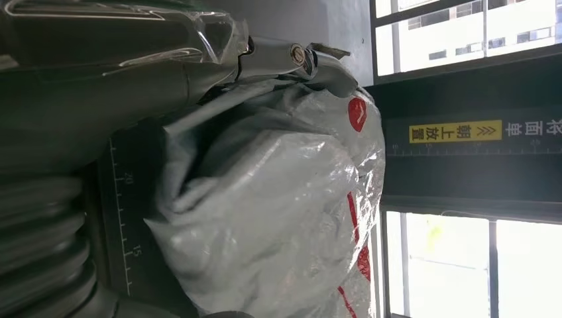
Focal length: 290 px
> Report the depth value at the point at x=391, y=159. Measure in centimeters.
I'd say 36.0 cm.
